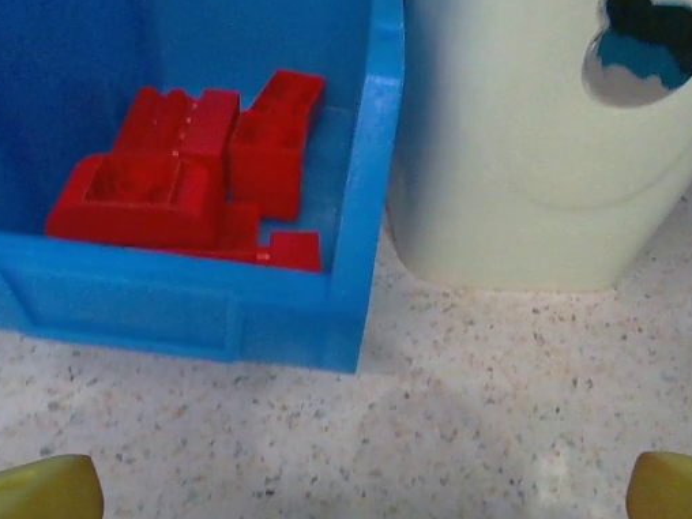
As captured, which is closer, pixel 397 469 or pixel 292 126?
pixel 397 469

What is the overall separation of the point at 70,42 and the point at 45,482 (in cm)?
22.7

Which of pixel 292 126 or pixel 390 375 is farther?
pixel 292 126

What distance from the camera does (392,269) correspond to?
25.5 cm

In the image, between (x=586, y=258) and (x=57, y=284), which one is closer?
(x=57, y=284)

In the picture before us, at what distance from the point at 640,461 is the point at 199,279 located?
121 millimetres

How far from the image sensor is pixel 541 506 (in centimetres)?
17.6

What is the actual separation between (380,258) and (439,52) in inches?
3.95

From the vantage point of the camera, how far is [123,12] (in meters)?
0.293

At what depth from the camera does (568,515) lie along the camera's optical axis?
0.573 ft

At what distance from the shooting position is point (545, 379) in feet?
0.709

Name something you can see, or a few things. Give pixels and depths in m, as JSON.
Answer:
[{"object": "blue wall", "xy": [164, 309], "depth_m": 0.163}, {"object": "red legos", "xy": [196, 177], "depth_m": 0.214}]

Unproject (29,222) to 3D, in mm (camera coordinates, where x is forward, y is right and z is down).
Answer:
(221, -130, -15)

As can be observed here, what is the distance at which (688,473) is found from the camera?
77 mm

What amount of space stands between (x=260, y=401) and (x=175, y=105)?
6.57 inches

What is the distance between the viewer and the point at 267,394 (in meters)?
0.197

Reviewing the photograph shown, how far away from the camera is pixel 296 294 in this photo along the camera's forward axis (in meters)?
0.158

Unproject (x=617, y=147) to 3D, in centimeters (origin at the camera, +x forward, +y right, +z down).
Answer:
(19.8, 10.1, -4.2)
